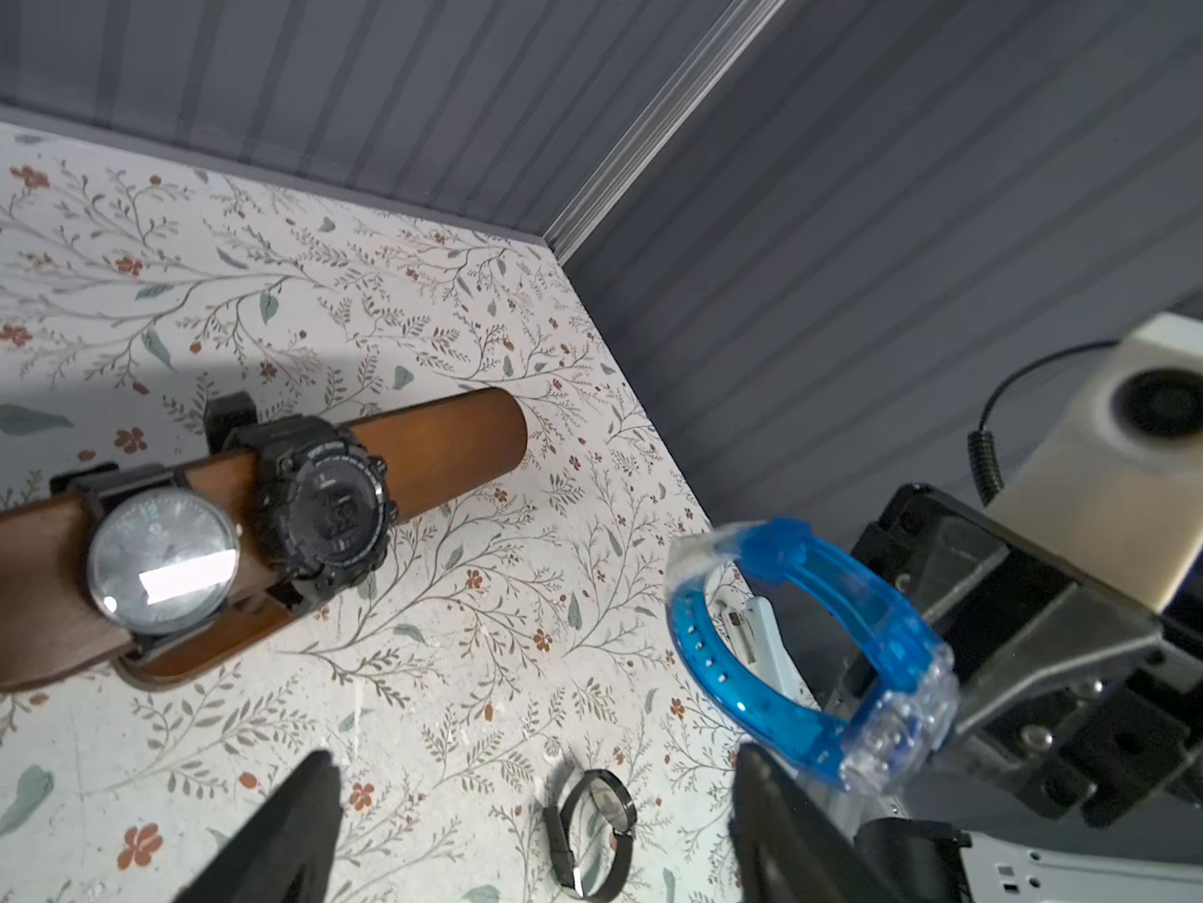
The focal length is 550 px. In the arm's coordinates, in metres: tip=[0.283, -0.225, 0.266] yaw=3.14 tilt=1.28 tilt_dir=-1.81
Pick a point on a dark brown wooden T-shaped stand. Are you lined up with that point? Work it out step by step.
Dark brown wooden T-shaped stand: at (5, 623)
Going straight down, the gripper lands at: (183, 902)
Gap right in the image ≈ -0.090 m
Gap up in the image ≈ 0.038 m
Image right, in the arm's axes = (cos(yaw), sin(yaw)) = (cos(3.14), sin(3.14)) = (-1.000, 0.002)
Image up, in the arm's axes = (-sin(yaw), cos(yaw)) = (-0.002, -1.000)
Move = gap right * image right + gap up * image up = -0.090 * (-1.000, 0.002) + 0.038 * (-0.002, -1.000) = (0.090, -0.038) m
New position = tip + move = (0.283, -0.225) + (0.090, -0.038) = (0.373, -0.263) m
Length of the move = sqrt(0.090^2 + (-0.038)^2) = 0.098 m
Lined up (within 0.02 m)? 0.098 >= 0.02, so no
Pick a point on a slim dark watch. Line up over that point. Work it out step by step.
Slim dark watch: at (610, 796)
Going straight down, the gripper lands at: (183, 902)
Gap right in the image ≈ 0.245 m
Gap up in the image ≈ 0.066 m
Image right, in the arm's axes = (cos(yaw), sin(yaw)) = (cos(3.14), sin(3.14)) = (-1.000, 0.002)
Image up, in the arm's axes = (-sin(yaw), cos(yaw)) = (-0.002, -1.000)
Move = gap right * image right + gap up * image up = 0.245 * (-1.000, 0.002) + 0.066 * (-0.002, -1.000) = (-0.245, -0.066) m
New position = tip + move = (0.283, -0.225) + (-0.245, -0.066) = (0.038, -0.291) m
Length of the move = sqrt((-0.245)^2 + (-0.066)^2) = 0.254 m
Lined up before the move (within 0.02 m)? 0.254 >= 0.02, so no
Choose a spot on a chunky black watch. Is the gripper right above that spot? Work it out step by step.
Chunky black watch: at (324, 512)
Going straight down, the gripper lands at: (183, 902)
Gap right in the image ≈ -0.026 m (measured in the arm's xy plane; from this camera angle, the point appears right of the landing spot)
Gap up in the image ≈ 0.090 m
Image right, in the arm's axes = (cos(yaw), sin(yaw)) = (cos(3.14), sin(3.14)) = (-1.000, 0.002)
Image up, in the arm's axes = (-sin(yaw), cos(yaw)) = (-0.002, -1.000)
Move = gap right * image right + gap up * image up = -0.026 * (-1.000, 0.002) + 0.090 * (-0.002, -1.000) = (0.026, -0.090) m
New position = tip + move = (0.283, -0.225) + (0.026, -0.090) = (0.309, -0.315) m
Length of the move = sqrt(0.026^2 + (-0.090)^2) = 0.094 m
Lined up (within 0.02 m)? 0.094 >= 0.02, so no
